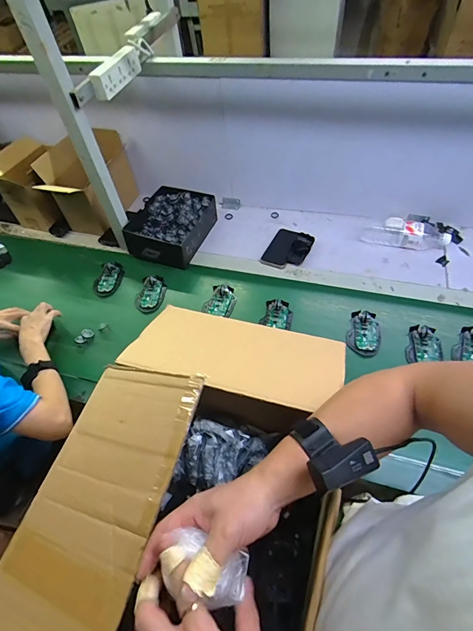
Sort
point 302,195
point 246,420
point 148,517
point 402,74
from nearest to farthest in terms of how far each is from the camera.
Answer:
point 148,517 < point 246,420 < point 402,74 < point 302,195

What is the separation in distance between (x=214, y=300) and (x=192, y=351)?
345 millimetres

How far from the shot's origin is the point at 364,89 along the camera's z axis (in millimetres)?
802

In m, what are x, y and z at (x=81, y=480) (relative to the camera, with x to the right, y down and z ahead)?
(-0.190, 0.203, 0.435)

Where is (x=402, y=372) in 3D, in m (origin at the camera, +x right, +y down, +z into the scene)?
(0.195, 0.066, 0.416)

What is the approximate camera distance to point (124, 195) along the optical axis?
3.972 feet

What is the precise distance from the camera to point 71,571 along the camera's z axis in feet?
1.237

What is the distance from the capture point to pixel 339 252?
0.983 meters

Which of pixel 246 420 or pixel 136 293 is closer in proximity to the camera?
pixel 246 420

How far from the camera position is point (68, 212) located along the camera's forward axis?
1069mm

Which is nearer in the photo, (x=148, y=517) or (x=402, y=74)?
(x=148, y=517)

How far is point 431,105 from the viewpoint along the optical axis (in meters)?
0.765

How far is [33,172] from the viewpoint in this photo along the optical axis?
38.68 inches

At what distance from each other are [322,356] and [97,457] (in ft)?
1.172

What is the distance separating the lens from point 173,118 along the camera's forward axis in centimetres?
100.3

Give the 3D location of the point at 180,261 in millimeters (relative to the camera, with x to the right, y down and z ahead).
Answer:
(-155, -150, 980)

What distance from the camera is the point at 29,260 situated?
41.10 inches

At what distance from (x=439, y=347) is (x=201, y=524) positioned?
64.1 cm

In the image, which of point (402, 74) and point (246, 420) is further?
point (402, 74)

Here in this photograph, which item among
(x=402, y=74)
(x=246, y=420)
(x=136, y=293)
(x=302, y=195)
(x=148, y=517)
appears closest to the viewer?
(x=148, y=517)

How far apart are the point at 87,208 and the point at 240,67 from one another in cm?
55.6

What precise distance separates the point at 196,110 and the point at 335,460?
3.123 feet

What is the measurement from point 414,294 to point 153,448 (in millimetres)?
719
